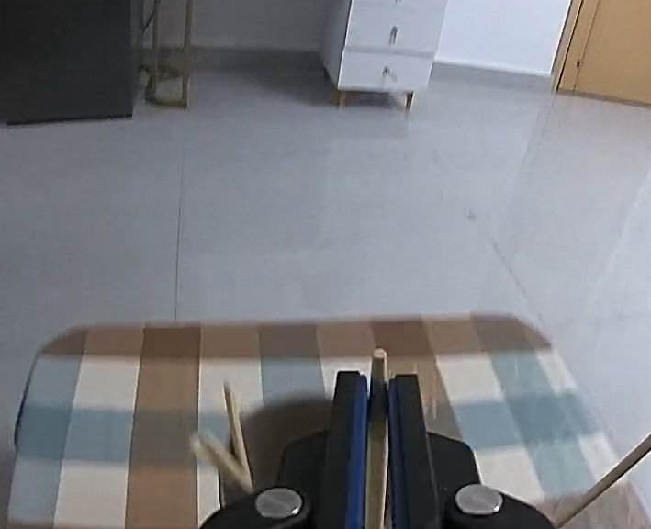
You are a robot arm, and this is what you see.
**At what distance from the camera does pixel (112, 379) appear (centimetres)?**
54

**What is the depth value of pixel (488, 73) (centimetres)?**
248

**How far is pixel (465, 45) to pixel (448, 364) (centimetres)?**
215

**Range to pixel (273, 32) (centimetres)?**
220

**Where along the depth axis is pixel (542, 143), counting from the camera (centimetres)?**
203

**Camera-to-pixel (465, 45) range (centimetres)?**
238

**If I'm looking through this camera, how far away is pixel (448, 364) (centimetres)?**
61

